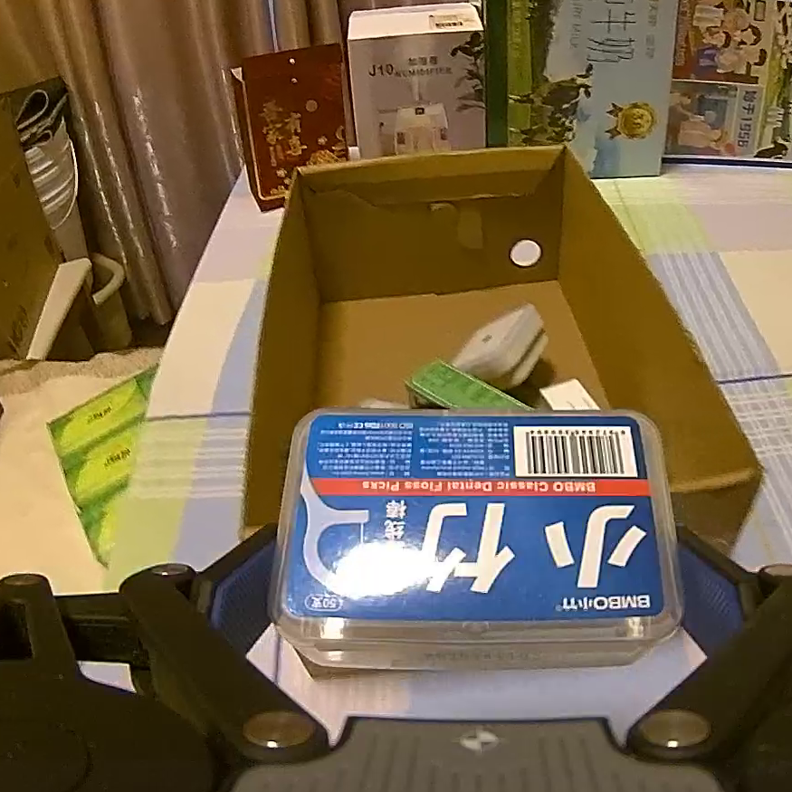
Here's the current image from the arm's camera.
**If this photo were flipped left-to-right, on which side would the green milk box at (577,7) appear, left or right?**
Left

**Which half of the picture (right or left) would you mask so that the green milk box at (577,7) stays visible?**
Left

